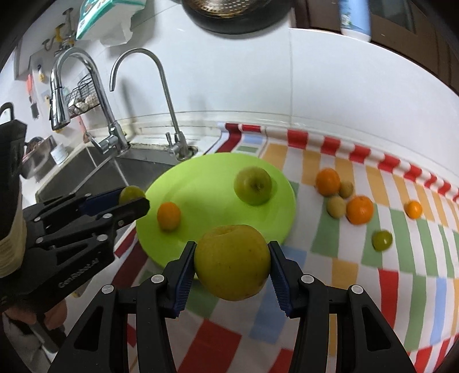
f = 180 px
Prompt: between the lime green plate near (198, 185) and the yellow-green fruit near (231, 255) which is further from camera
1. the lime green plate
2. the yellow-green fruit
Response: 1

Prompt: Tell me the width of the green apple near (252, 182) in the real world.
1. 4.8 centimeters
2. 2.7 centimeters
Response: 1

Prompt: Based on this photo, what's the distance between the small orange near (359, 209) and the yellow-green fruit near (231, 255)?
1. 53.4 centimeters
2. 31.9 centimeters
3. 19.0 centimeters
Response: 3

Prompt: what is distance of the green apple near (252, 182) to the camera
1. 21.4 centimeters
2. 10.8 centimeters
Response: 1

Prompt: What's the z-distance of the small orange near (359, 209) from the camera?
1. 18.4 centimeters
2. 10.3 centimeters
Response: 1

